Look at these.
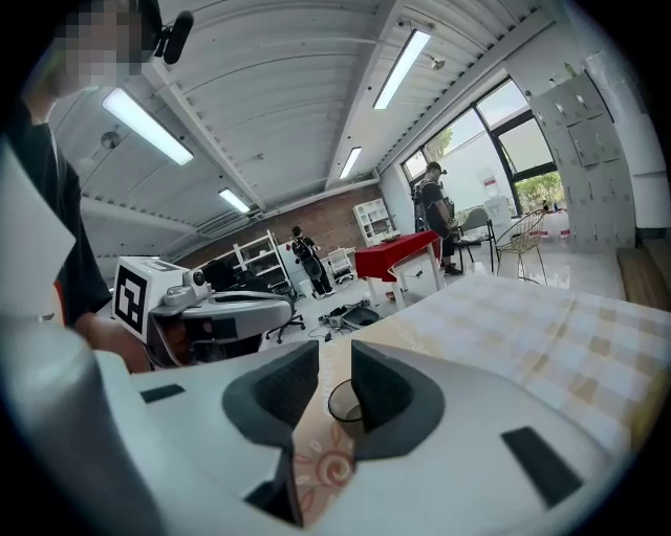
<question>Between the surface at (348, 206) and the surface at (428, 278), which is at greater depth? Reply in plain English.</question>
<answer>The surface at (348, 206).</answer>
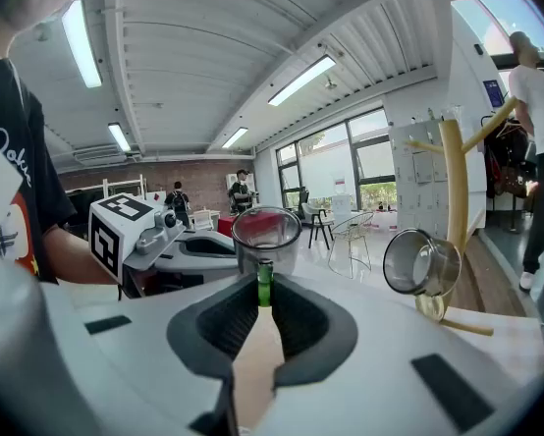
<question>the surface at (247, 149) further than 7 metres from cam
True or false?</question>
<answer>False.</answer>
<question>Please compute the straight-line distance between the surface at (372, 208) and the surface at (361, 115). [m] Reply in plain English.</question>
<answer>The distance is about 2.10 metres.</answer>
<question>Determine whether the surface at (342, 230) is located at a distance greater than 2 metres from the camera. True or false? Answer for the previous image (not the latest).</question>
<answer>True.</answer>
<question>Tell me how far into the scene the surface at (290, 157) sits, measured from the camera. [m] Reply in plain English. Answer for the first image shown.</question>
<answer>2.67 metres from the camera.</answer>
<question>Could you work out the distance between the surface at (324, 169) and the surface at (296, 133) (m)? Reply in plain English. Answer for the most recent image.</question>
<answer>They're about 1.29 metres apart.</answer>
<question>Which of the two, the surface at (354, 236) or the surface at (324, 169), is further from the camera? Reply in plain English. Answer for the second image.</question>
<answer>It would be the surface at (324, 169).</answer>
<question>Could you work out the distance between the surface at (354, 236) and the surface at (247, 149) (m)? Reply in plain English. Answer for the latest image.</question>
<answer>It's about 4.43 metres.</answer>
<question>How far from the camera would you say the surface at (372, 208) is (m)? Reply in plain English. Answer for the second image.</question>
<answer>About 2.96 metres.</answer>
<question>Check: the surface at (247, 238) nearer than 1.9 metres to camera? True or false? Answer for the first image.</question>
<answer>False.</answer>
